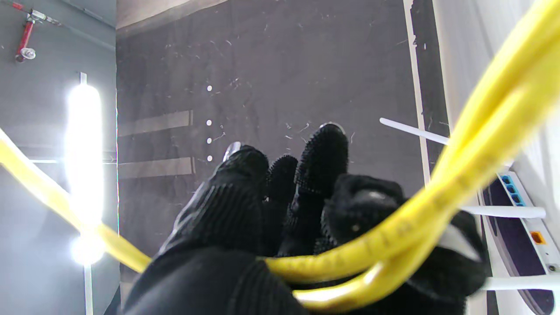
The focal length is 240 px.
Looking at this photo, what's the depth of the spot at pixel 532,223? Roughly 285 mm
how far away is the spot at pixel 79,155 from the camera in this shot Roughly 1642 mm
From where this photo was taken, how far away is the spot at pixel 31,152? Roughly 1596 mm
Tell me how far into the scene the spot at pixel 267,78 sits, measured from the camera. Roughly 693 mm
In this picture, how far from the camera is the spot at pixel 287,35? Roughly 677 mm
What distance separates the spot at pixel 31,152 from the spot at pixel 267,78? Roughly 1893 mm
